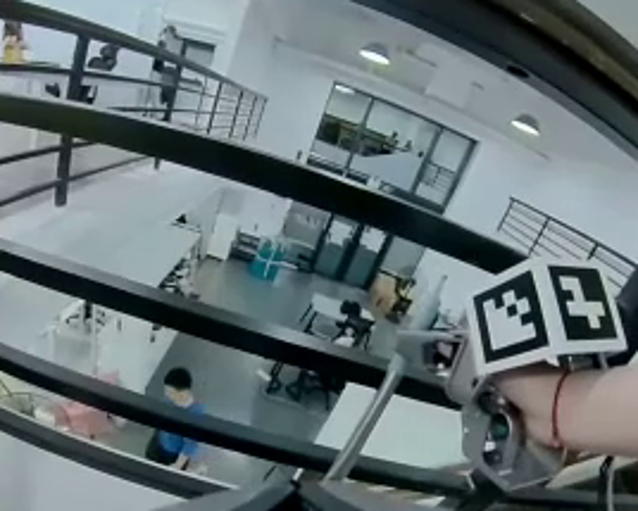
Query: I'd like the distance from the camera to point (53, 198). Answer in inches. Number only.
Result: 62.7
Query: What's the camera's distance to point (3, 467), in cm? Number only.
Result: 41.8
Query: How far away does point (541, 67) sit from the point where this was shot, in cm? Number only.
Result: 26.8
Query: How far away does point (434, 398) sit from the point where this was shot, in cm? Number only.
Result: 39.3
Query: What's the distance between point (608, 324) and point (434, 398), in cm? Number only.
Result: 23.0
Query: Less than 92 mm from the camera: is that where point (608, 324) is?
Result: no
